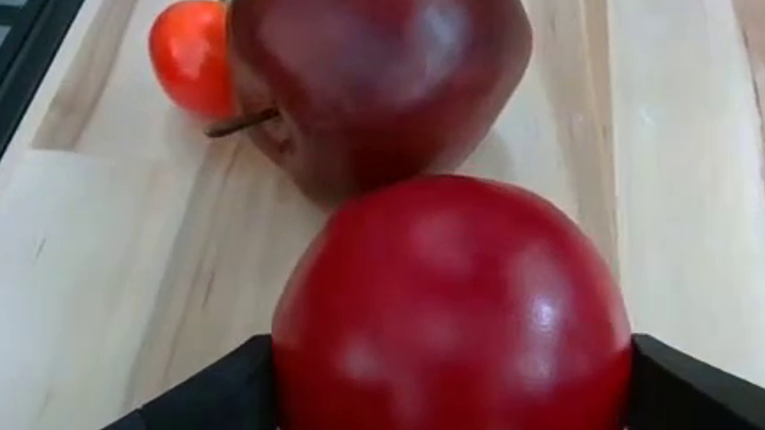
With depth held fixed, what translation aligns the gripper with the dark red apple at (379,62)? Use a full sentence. Centering the claw on the dark red apple at (379,62) means moving it 1.7 centimeters left and 5.4 centimeters up.
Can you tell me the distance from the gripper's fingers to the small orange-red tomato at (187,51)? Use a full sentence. The gap from the gripper tips to the small orange-red tomato at (187,51) is around 11.6 centimeters.
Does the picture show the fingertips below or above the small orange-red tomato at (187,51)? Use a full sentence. The fingertips appear below the small orange-red tomato at (187,51) in the picture.
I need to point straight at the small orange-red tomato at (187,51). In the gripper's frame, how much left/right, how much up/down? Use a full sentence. The sideways and vertical offset from the gripper's axis to the small orange-red tomato at (187,51) is 7.2 centimeters left and 5.7 centimeters up.
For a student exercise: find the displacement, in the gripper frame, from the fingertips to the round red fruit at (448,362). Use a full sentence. The TCP reaches the round red fruit at (448,362) after a tool-frame translation of 0.5 centimeters left, 1.5 centimeters up and 2.4 centimeters back.
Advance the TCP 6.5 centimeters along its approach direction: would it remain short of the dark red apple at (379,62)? no
